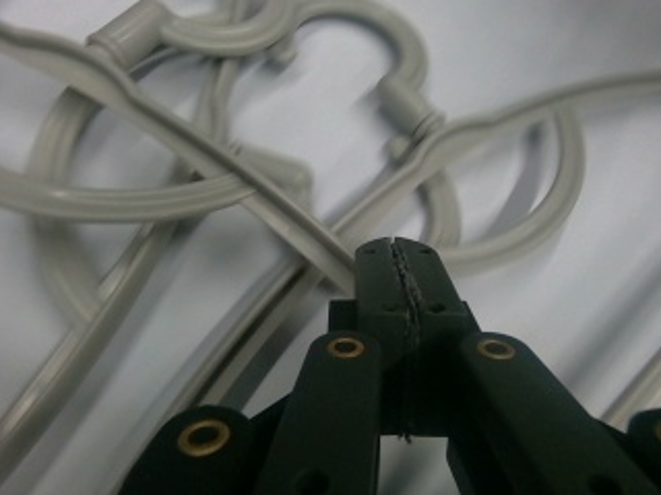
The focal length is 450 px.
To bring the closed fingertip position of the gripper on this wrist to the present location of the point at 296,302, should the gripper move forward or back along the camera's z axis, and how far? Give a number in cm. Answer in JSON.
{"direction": "forward", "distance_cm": 2.5}

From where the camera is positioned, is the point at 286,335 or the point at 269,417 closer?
the point at 269,417

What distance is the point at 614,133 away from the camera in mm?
191

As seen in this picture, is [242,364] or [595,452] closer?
[595,452]

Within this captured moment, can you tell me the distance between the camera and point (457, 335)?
79 mm

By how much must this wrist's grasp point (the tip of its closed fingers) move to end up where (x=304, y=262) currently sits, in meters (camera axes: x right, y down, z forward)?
(-0.024, -0.002, 0.029)

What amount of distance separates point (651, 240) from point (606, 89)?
0.071m

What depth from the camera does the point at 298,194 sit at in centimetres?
14.5

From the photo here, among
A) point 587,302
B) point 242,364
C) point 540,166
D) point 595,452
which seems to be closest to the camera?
point 595,452

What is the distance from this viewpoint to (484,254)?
5.87 inches

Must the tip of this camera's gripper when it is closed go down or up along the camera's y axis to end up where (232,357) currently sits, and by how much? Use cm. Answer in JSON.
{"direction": "down", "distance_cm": 2.5}

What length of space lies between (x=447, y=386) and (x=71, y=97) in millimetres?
146

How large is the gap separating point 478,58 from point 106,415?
7.66 inches

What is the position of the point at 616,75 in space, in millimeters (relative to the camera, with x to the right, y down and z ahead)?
(130, -79, 196)

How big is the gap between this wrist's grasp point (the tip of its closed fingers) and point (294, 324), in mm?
39

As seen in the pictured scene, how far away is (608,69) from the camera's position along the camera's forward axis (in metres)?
0.208

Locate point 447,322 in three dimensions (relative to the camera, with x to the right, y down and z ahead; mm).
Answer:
(21, 13, 78)

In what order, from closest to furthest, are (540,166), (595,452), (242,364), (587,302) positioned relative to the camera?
1. (595,452)
2. (242,364)
3. (587,302)
4. (540,166)

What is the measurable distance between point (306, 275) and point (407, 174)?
5.1 centimetres

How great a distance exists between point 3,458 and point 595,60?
26.9 centimetres

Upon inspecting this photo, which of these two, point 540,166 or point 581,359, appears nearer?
point 581,359

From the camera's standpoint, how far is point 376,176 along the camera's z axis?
16.1cm

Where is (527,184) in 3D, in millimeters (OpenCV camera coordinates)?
(77, -25, 171)

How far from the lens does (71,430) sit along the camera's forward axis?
116mm

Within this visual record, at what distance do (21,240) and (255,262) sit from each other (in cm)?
6.7

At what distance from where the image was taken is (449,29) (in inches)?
7.90

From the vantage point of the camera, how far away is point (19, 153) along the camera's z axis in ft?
0.475
